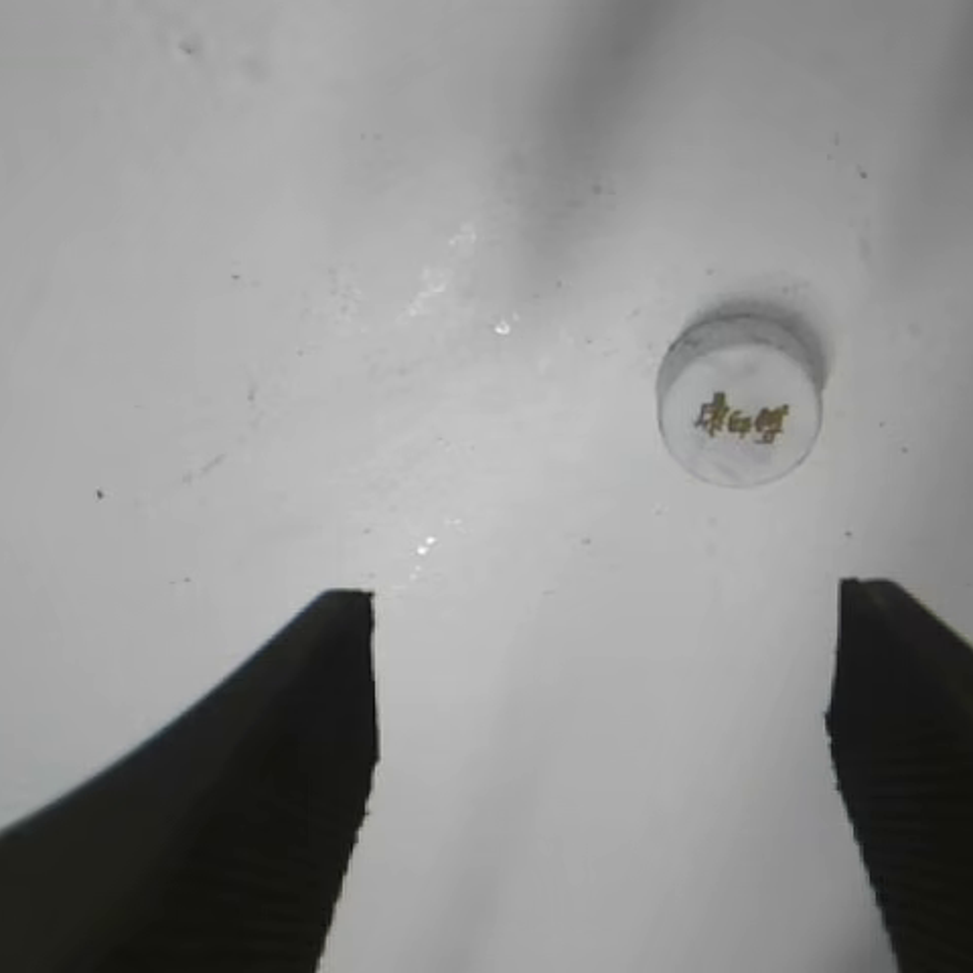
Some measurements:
Hey, how wide's the cap, in centimetres?
Best guess: 2.8 centimeters.
